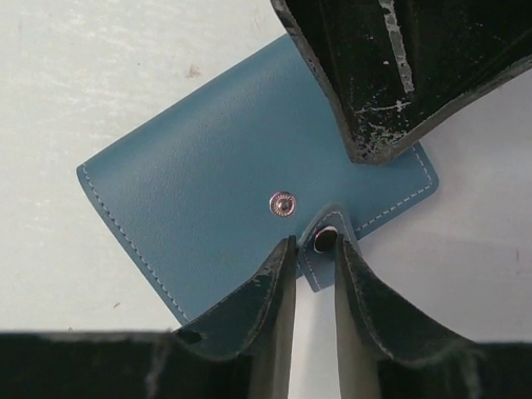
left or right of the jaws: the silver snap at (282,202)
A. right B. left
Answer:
B
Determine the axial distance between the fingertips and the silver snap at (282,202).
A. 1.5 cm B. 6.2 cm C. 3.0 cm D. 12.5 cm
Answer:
A
